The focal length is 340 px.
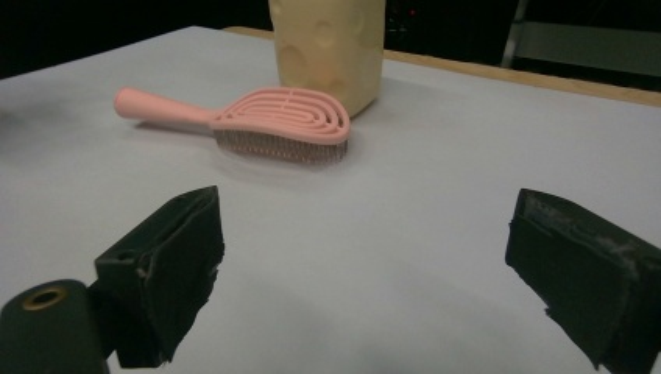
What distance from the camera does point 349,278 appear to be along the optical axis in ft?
0.610

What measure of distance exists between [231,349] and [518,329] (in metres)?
0.135

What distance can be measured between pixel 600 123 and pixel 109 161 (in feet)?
1.414

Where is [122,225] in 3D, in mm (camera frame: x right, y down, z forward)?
(-140, 26, 227)

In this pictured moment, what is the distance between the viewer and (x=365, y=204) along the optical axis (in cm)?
23.2

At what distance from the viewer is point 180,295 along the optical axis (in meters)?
0.071

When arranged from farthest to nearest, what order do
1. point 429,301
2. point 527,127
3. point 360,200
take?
point 527,127 → point 360,200 → point 429,301

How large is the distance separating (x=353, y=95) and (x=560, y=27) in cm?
155.0

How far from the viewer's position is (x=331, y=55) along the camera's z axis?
0.904 ft

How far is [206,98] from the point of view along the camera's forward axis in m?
0.383

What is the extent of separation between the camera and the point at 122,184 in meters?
0.262

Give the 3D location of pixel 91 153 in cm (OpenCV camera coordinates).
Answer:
(-21.4, -3.0, 30.1)

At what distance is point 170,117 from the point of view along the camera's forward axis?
0.996 ft

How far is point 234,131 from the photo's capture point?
0.278m

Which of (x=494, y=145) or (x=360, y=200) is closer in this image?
(x=360, y=200)

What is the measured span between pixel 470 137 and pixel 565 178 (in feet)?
0.257

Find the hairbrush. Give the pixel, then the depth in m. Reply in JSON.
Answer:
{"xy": [265, 117], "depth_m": 0.270}

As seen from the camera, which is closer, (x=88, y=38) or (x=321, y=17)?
(x=321, y=17)
